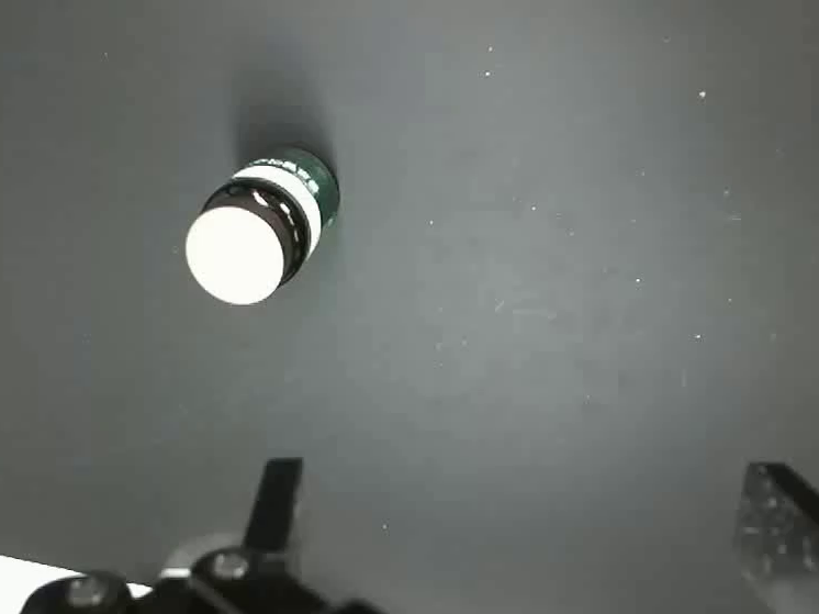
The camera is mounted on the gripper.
Q1. What's the bottle at pixel (267, 215)'s width, in m? Number only.
A1. 0.059

Q2. Along the viewing direction, how far away is the round cap at pixel (233, 243), in m? Number only.
A2. 0.430

Q3. need width of the round cap at pixel (233, 243)
In m, please. Number only.
A3. 0.056

Q4. How far does the bottle at pixel (267, 215) lie from the point of view of this shot, in m? Number only.
A4. 0.425

